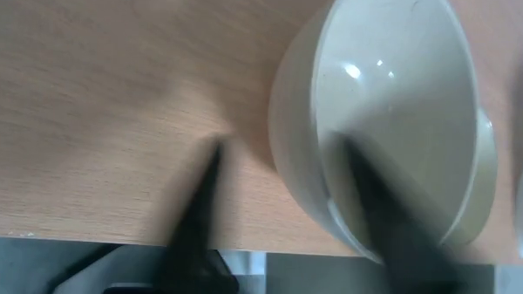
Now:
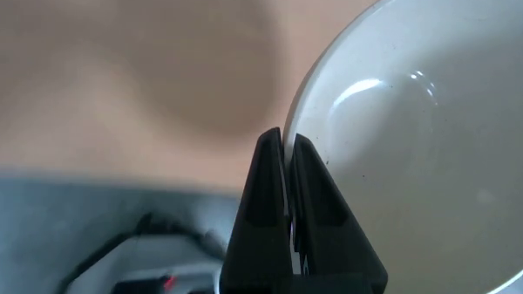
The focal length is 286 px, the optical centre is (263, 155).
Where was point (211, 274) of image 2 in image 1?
hidden
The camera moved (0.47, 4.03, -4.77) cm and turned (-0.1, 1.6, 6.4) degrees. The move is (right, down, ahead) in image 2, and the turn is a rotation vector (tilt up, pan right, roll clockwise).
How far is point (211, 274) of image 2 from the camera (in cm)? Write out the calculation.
In image 1: hidden, so can't triangulate
Depth by eye ≈ 77.4 cm
